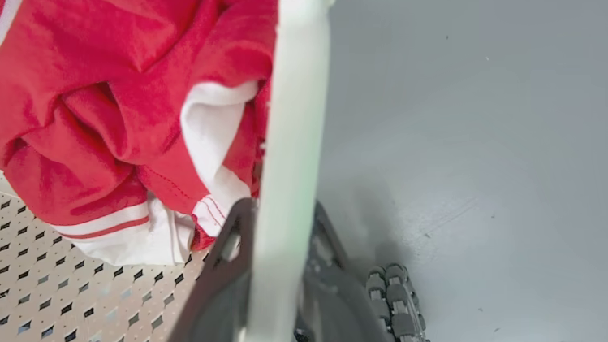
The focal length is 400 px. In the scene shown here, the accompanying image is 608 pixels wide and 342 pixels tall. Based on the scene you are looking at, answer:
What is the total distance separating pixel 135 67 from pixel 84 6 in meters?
0.029

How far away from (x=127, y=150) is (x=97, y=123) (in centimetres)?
1.7

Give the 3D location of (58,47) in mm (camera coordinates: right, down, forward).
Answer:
(-97, -49, 150)

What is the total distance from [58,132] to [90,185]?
2.7 cm

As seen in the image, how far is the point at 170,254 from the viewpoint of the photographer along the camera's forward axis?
212mm

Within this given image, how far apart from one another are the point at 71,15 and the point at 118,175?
0.069 meters

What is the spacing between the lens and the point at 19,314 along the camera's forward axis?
0.180 meters

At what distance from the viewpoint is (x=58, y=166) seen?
177mm

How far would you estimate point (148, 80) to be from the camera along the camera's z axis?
16.1 centimetres

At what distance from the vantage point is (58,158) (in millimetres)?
171

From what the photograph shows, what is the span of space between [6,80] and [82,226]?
7.3 cm

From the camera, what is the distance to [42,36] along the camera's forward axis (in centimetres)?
14.9

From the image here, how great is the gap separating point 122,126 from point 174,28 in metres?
0.051

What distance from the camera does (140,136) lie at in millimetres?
167

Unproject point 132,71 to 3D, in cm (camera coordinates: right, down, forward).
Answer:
(-7.0, -4.1, 15.8)

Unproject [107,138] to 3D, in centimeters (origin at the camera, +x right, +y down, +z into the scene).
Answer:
(-8.7, -1.4, 16.8)

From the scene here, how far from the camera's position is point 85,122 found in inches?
6.60

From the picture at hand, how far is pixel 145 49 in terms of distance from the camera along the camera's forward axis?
0.153 metres
